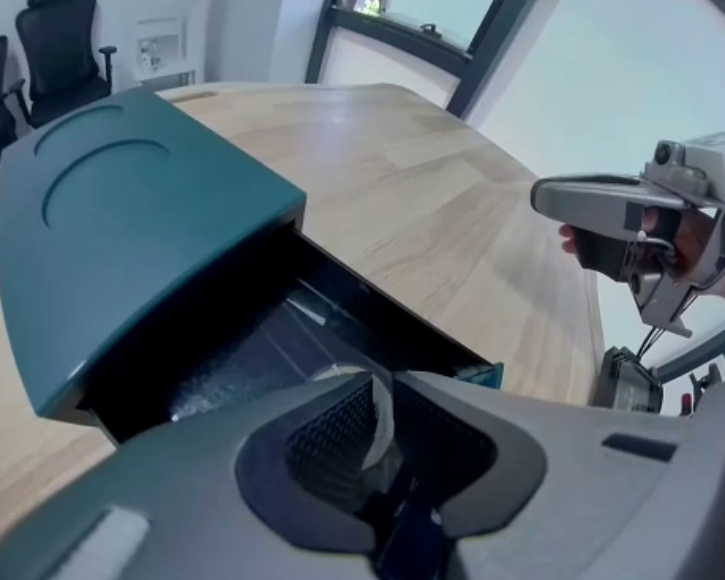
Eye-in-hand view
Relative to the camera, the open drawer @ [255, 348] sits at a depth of 14 cm.
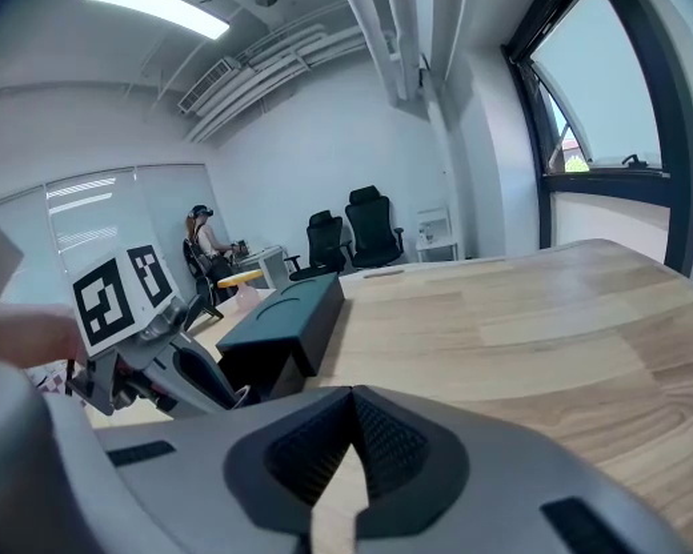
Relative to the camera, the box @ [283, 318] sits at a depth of 29 cm.
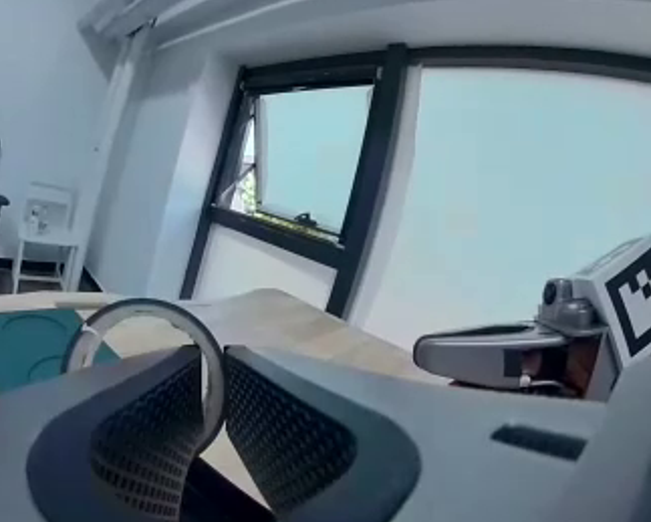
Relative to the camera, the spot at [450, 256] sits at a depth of 120 cm.
